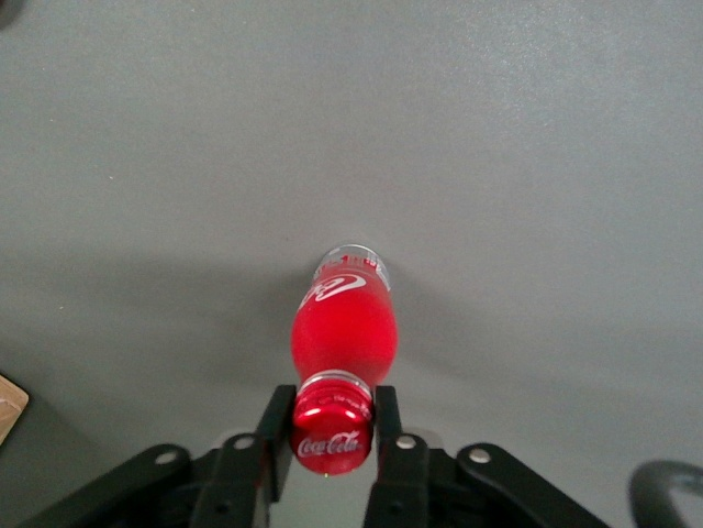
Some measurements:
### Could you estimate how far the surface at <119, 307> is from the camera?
321 mm.

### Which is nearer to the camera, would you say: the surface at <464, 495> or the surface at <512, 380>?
The surface at <464, 495>.

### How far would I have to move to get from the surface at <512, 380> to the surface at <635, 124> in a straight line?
198 mm.

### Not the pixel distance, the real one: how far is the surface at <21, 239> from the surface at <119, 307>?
86 mm.

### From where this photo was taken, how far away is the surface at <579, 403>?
325 mm.

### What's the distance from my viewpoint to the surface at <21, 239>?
312 mm.

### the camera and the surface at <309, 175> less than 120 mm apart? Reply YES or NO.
NO.

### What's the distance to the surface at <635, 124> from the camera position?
279 mm.

